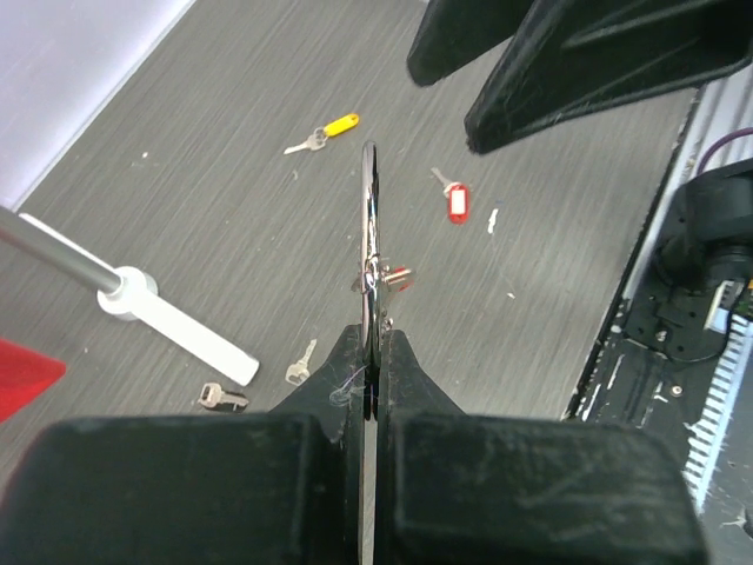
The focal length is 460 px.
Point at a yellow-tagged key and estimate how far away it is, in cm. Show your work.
Position in the image: (346, 123)
Edge pixels: (325, 133), (358, 117)
Span in the image = √((358 - 325)² + (133 - 117)²) = 37 px
True span ≈ 4.7 cm
Depth = focal length · true span / span in the image = 460 · 4.7 / 37 = 58.4 cm
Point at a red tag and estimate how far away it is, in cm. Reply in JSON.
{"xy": [459, 193], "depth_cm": 53.8}
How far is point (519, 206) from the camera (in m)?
0.533
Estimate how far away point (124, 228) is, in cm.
56.7
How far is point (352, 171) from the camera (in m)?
0.567
